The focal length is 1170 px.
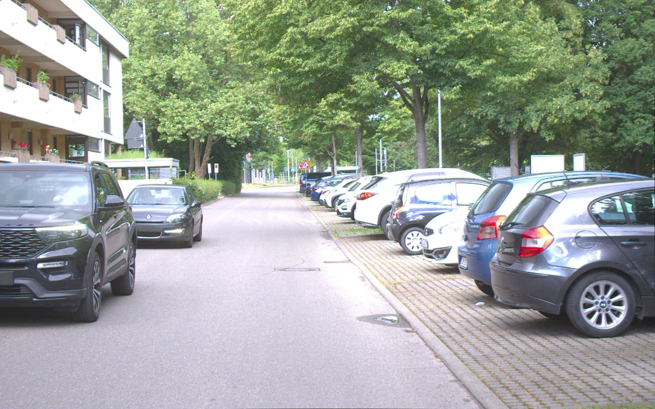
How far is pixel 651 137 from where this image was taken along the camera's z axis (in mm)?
57913

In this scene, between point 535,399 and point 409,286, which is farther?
point 409,286

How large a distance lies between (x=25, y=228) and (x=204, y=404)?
4.76m

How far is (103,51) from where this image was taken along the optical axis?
5813 centimetres

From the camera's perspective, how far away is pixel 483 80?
3014cm

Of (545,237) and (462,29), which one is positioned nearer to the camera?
(545,237)

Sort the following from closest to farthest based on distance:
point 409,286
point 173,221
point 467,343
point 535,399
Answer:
point 535,399 → point 467,343 → point 409,286 → point 173,221

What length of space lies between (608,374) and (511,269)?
2248 mm

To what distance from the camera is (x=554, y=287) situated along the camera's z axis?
34.5 feet

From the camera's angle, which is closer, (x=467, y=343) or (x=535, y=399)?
(x=535, y=399)

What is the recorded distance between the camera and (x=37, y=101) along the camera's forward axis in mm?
42934

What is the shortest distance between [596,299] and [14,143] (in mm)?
38129

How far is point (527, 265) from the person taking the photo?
10.9 meters

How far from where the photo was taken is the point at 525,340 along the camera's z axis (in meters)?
10.9

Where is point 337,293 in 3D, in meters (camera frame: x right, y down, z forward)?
(0.18, 1.32, 16.59)

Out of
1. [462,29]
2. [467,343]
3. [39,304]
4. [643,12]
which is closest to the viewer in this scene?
[467,343]

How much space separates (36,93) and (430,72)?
1962 cm

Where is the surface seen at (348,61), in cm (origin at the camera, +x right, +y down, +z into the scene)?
(57, -347, 2942)

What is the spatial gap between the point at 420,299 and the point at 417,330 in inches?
115

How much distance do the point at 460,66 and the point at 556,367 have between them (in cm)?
2080

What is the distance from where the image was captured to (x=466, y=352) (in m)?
10.3

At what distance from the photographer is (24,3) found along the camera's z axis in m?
48.2

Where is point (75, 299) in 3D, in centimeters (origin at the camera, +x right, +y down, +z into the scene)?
(-260, 103, 1218)
